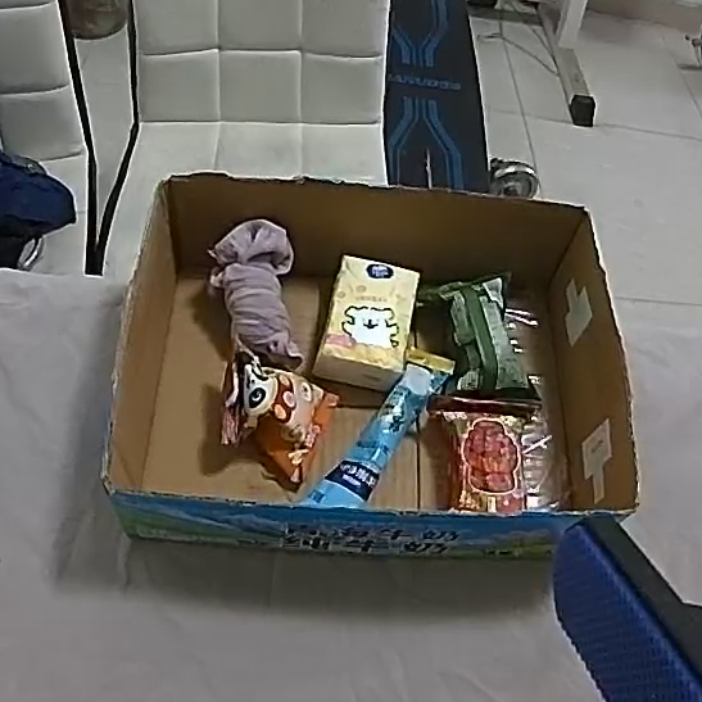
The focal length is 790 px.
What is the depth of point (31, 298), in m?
0.628
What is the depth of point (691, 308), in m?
1.425
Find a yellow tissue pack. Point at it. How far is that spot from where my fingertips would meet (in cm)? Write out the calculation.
Where the fingertips would meet: pixel (234, 495), depth ≈ 13.1 cm
Yellow tissue pack: pixel (367, 321), depth ≈ 56.7 cm
Ahead = object depth - fingertip depth = 56.7 - 13.1 = 43.6 cm
Right of the fingertips ≈ 9.6 cm
Down from the fingertips ≈ -1.1 cm
Total distance = √(ahead² + right² + down²) = √(43.6² + 9.6² + (-1.1)²) = 44.7 cm
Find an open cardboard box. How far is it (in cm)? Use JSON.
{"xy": [143, 344], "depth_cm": 55.8}
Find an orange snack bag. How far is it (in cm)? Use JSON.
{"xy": [277, 415], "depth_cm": 54.7}
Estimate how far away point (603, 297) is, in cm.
49.9
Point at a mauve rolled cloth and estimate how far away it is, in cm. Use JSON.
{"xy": [258, 286], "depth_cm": 59.5}
